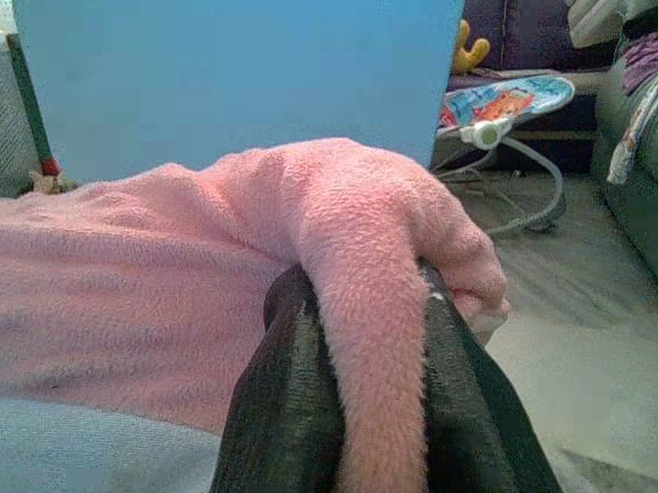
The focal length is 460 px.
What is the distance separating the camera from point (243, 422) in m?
0.060

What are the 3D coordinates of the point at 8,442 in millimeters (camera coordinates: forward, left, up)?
(97, 69, -42)

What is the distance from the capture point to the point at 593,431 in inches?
28.13

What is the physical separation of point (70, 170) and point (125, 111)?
0.083 meters

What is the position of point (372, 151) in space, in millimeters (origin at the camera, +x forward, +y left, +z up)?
(97, -9, 20)

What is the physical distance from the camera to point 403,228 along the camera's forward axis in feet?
0.239

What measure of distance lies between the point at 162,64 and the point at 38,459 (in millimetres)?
339

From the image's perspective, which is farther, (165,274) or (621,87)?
(621,87)

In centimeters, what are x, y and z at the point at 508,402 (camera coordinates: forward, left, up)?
(6.2, -2.4, -2.1)

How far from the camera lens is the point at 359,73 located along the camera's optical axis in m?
0.332

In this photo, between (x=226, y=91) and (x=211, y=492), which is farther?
(x=226, y=91)

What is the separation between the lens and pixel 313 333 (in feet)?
0.208

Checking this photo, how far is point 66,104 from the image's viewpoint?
1.291 ft

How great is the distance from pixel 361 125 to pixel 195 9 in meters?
0.154

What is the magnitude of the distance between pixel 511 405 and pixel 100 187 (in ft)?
0.453

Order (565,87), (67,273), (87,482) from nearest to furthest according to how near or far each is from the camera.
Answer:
(87,482)
(67,273)
(565,87)

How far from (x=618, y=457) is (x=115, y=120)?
2.580 feet

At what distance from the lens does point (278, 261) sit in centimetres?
10.4

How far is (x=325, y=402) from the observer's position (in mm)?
58

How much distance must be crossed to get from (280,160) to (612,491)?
75.0 cm

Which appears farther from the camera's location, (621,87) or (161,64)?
(621,87)

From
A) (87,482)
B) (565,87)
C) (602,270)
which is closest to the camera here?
(87,482)

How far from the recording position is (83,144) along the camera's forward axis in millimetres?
403
